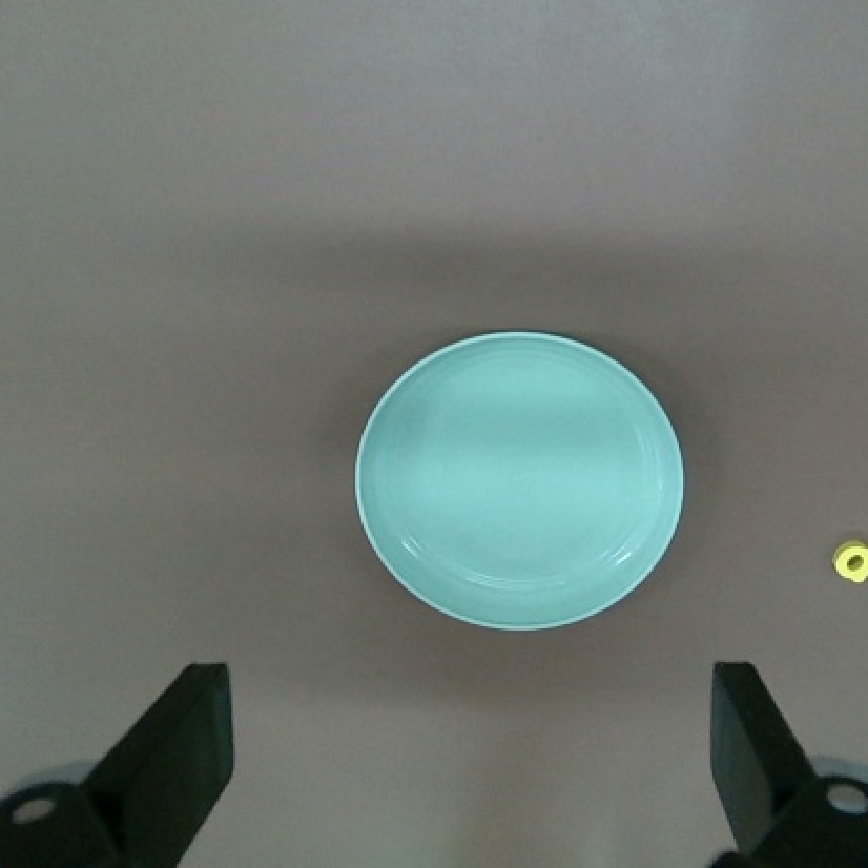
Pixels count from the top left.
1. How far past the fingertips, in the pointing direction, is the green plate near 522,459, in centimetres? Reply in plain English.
Ignoring sideways offset, the green plate near 522,459 is ahead of the fingertips along the tool axis by 34.7 cm.
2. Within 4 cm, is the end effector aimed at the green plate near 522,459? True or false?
True
